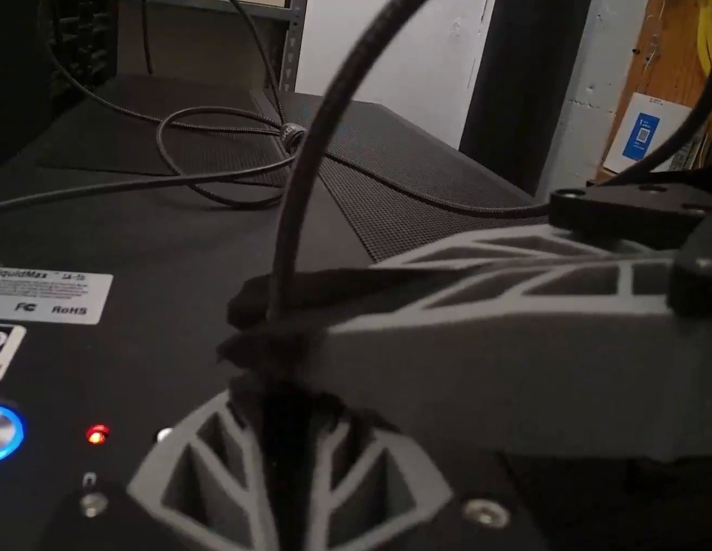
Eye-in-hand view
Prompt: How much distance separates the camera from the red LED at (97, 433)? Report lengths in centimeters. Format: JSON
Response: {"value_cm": 10.7}

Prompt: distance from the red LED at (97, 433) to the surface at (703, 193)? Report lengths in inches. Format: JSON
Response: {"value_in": 5.4}

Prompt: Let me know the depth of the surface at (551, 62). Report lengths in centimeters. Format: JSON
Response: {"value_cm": 152.9}

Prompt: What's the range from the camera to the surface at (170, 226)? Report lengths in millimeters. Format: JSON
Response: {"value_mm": 211}

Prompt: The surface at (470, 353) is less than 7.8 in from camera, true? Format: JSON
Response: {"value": true}

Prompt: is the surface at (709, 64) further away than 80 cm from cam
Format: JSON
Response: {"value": true}

